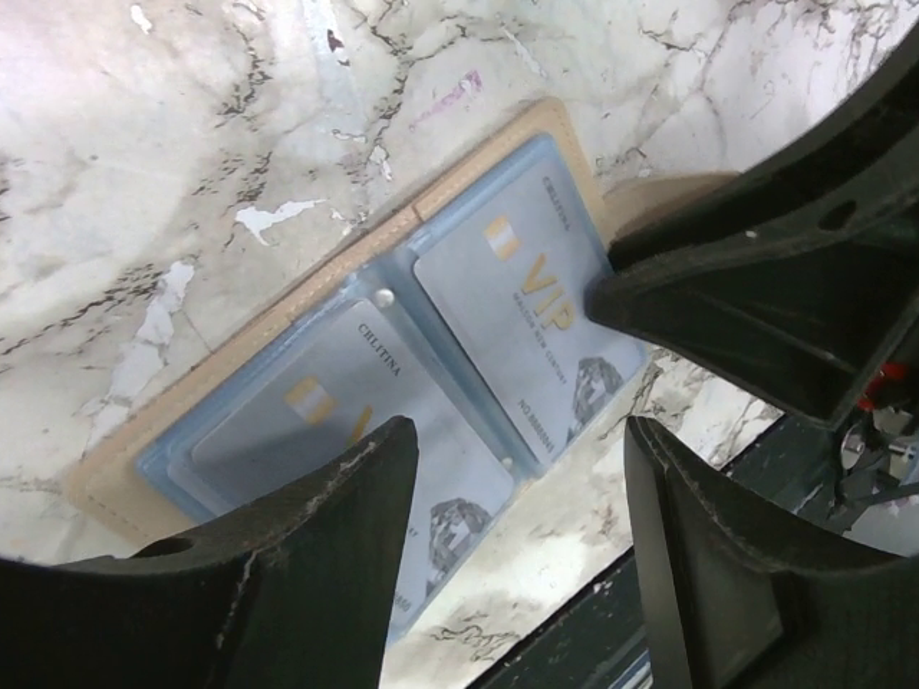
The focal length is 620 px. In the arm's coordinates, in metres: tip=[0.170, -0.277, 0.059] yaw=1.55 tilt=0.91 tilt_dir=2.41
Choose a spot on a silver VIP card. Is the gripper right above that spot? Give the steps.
Silver VIP card: pixel (507, 273)
Going straight down, the gripper lands at: (427, 388)
Error right in the image ≈ 0.027 m
Error up in the image ≈ 0.033 m
Image right, in the arm's axes = (cos(yaw), sin(yaw)) = (cos(1.55), sin(1.55)) = (0.021, 1.000)
Image up, in the arm's axes = (-sin(yaw), cos(yaw)) = (-1.000, 0.021)
Move = error right × image right + error up × image up = 0.027 × (0.021, 1.000) + 0.033 × (-1.000, 0.021) = (-0.032, 0.028) m
New position = tip + move = (0.170, -0.277) + (-0.032, 0.028) = (0.138, -0.249) m
Length of the move = √((-0.032)² + 0.028²) = 0.043 m
Lined up (within 0.02 m)? 0.043 ≥ 0.02, so no
